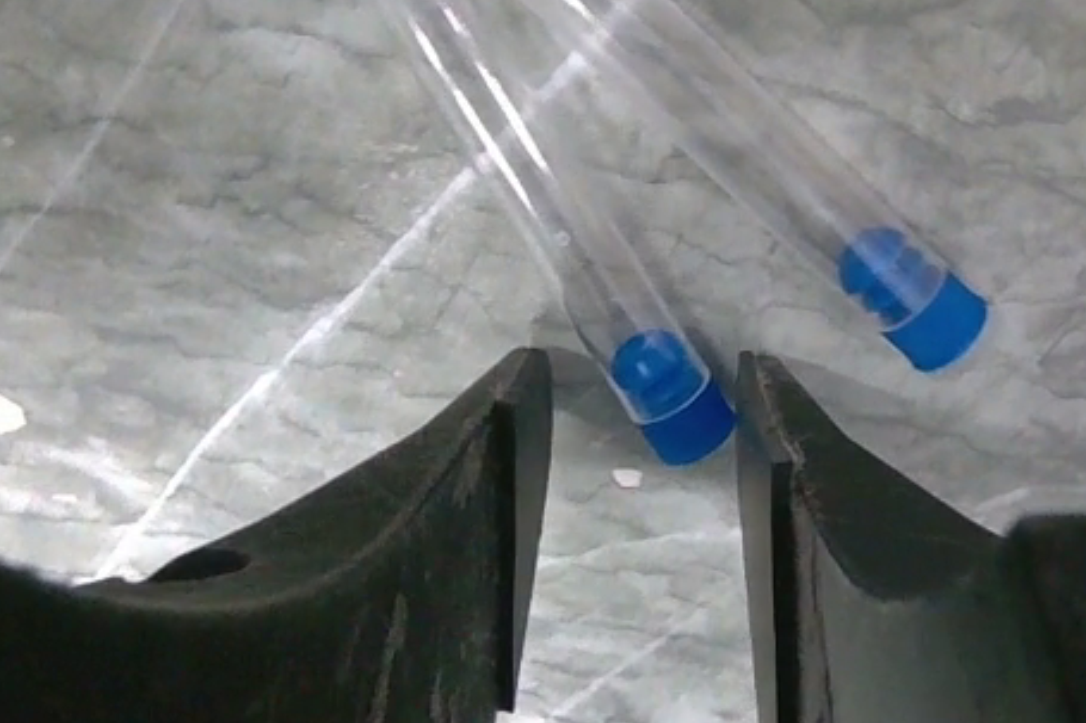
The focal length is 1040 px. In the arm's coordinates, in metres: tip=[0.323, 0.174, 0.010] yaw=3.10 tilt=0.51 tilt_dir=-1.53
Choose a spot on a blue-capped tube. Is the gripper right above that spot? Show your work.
Blue-capped tube: pixel (638, 344)
Where the gripper would land: (642, 375)
Offset right in the picture: about 0.000 m
Offset up in the picture: about 0.004 m
Picture right, in the arm's axes = (cos(yaw), sin(yaw)) = (cos(3.10), sin(3.10)) = (-0.999, 0.042)
Picture up, in the arm's axes = (-sin(yaw), cos(yaw)) = (-0.042, -0.999)
Move = offset right * picture right + offset up * picture up = 0.000 * (-0.999, 0.042) + 0.004 * (-0.042, -0.999) = (0.000, -0.004) m
Goal = tip + move = (0.323, 0.174) + (0.000, -0.004) = (0.323, 0.170) m
Distance to move = sqrt(0.000^2 + (-0.004)^2) = 0.004 m
Lined up (within 0.02 m)? 0.004 < 0.02, so yes
